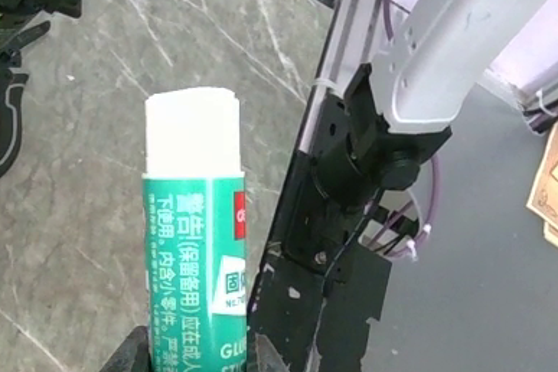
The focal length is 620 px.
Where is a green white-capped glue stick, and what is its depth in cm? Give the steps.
Position in the image: (195, 169)
Edges: (149, 290), (245, 288)
Span in pixels = √((245 - 149)² + (290 - 288)²) = 96 px
Actual span ≈ 1.8 cm
Depth = focal length × actual span / span in pixels = 620 × 1.8 / 96 = 11.6 cm
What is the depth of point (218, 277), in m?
0.113
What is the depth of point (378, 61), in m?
0.470
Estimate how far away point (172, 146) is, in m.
0.109
